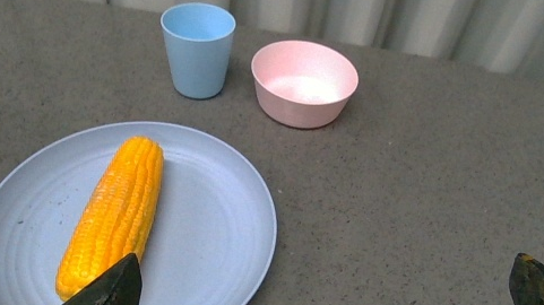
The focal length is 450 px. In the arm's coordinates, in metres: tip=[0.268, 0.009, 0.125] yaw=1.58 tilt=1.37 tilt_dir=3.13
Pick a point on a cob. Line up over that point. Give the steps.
Cob: pixel (117, 220)
Where the gripper would land: below the picture
Error right in the picture: about -0.107 m
Error up in the picture: about 0.153 m
Picture right, in the arm's axes = (cos(yaw), sin(yaw)) = (cos(1.58), sin(1.58)) = (-0.009, 1.000)
Picture up, in the arm's axes = (-sin(yaw), cos(yaw)) = (-1.000, -0.009)
Move = error right * picture right + error up * picture up = -0.107 * (-0.009, 1.000) + 0.153 * (-1.000, -0.009) = (-0.152, -0.108) m
Goal = tip + move = (0.268, 0.009) + (-0.152, -0.108) = (0.116, -0.099) m
Length of the move = sqrt((-0.152)^2 + (-0.108)^2) = 0.186 m
Lined up to begin with (within 0.02 m)? 0.186 >= 0.02, so no
